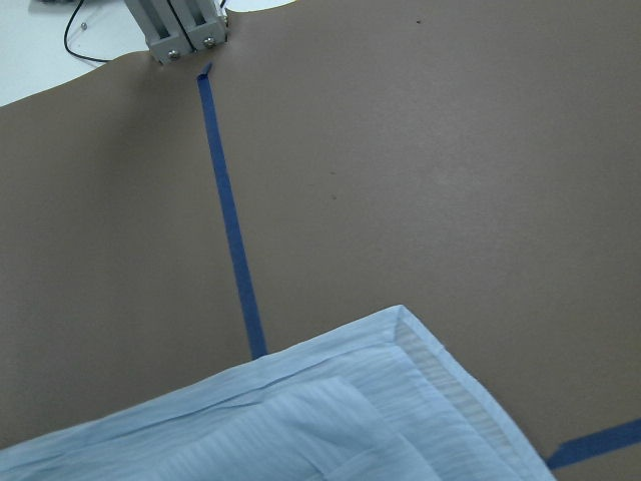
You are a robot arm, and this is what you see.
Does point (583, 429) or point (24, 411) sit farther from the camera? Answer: My answer is point (24, 411).
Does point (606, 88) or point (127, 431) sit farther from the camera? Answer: My answer is point (606, 88).
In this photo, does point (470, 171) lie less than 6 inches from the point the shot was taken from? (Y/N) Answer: N
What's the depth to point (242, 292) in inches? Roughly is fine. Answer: Roughly 12 inches.
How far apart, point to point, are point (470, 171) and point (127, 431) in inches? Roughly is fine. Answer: The distance is about 11 inches.
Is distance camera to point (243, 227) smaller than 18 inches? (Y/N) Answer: Y
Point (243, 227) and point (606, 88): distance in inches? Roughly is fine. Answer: They're about 11 inches apart.
